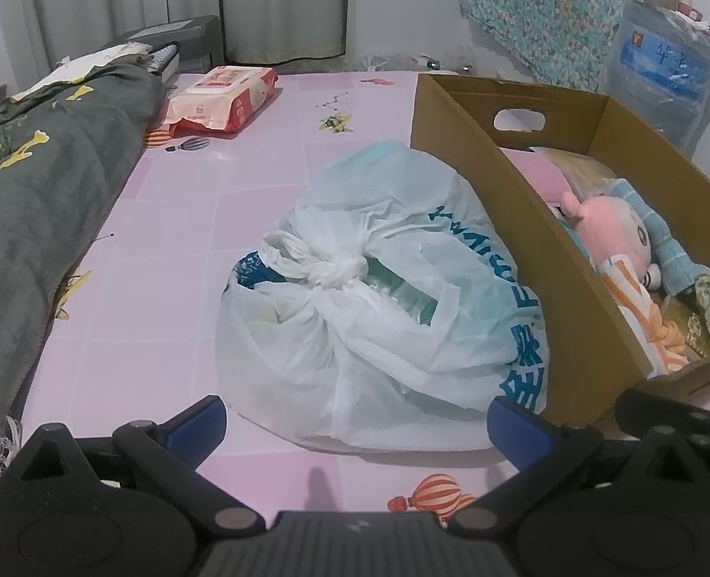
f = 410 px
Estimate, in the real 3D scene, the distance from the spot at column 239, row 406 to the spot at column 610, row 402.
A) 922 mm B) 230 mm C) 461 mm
B)
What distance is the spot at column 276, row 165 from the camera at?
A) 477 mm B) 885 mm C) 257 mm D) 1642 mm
A)
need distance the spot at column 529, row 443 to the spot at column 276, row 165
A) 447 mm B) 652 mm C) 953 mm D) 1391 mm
A)
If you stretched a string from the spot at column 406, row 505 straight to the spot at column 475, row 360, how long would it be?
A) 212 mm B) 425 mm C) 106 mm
C)
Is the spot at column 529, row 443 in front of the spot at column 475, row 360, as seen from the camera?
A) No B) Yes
B)
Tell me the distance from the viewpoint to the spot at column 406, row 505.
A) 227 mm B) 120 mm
A)
